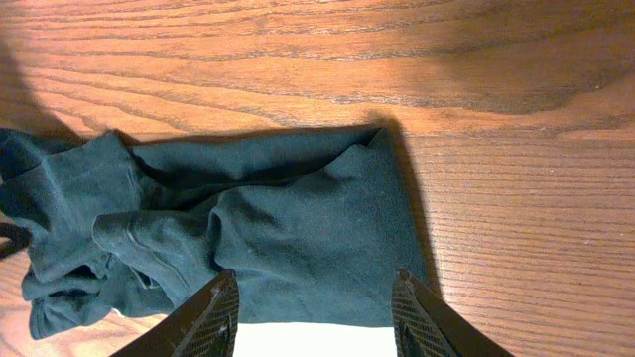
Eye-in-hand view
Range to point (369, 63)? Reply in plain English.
Its depth is about 19.5 cm.
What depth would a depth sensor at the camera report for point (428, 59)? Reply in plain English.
Somewhere near 18.5 cm.
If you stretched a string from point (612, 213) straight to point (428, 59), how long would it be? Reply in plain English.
approx 12.8 cm
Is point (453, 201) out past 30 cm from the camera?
no
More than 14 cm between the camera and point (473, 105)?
yes
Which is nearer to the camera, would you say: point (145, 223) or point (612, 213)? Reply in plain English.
The nearer one is point (612, 213).
